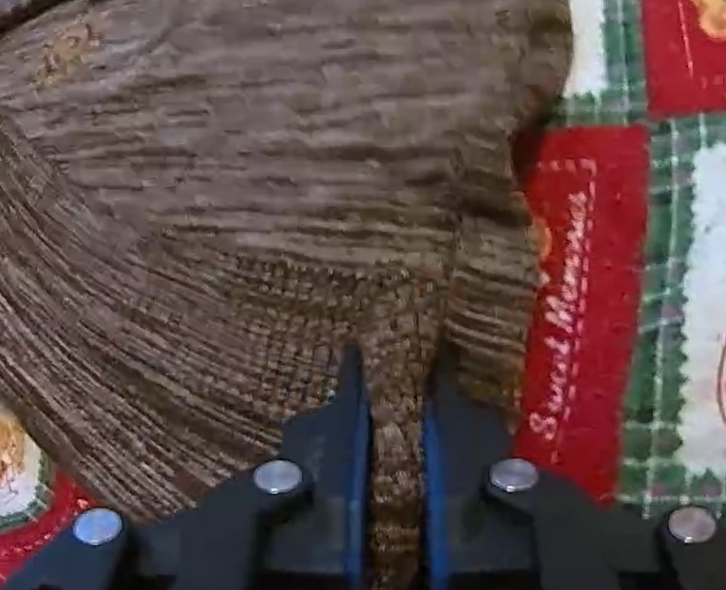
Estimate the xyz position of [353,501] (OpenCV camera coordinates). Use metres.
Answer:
(-0.002, 0.029, 0.078)

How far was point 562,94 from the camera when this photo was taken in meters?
0.143

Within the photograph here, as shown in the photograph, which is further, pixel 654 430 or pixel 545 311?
pixel 545 311

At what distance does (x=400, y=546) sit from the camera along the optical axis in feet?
0.298

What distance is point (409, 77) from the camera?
164 mm

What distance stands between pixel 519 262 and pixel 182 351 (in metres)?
0.092

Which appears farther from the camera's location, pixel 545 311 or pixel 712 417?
pixel 545 311

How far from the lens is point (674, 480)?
0.317 feet

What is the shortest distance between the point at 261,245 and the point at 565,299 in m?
0.083

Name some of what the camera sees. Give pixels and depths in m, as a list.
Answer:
- sweater [262,99]: 0.187 m

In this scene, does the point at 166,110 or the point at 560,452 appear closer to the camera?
the point at 560,452

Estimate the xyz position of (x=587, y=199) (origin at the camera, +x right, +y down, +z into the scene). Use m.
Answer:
(0.053, -0.021, 0.129)

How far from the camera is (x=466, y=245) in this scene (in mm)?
134

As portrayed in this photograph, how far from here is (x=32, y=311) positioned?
188mm

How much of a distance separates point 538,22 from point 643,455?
120mm

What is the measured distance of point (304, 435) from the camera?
0.091 m

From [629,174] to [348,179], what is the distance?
0.074 metres

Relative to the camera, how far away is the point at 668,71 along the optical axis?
0.428 ft
